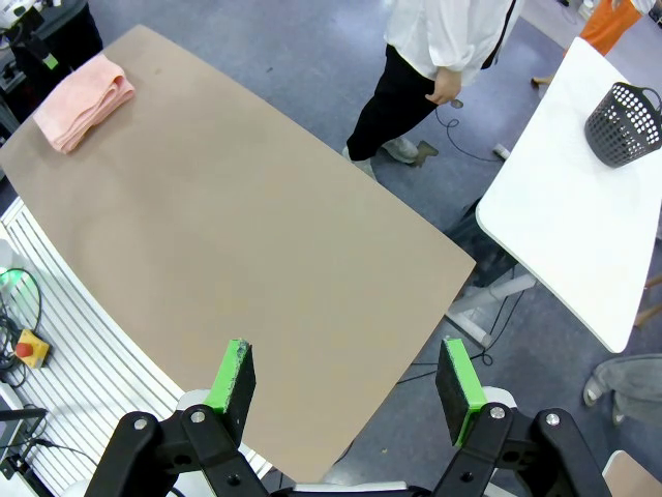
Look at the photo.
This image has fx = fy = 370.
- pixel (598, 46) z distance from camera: 169 centimeters
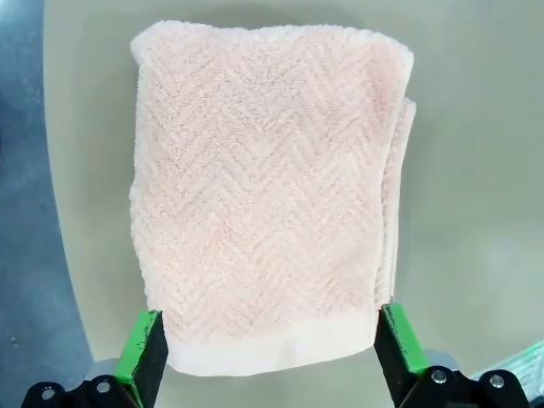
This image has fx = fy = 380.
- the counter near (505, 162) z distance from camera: 38 centimeters
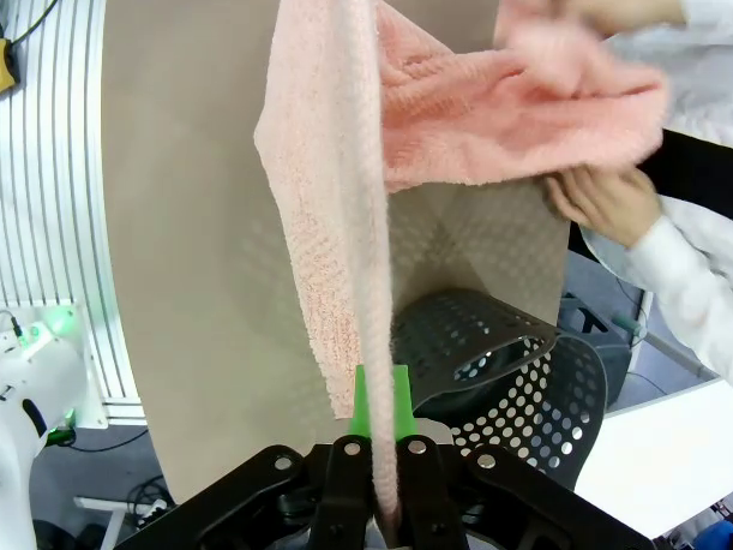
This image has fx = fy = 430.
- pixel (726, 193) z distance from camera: 31 centimeters
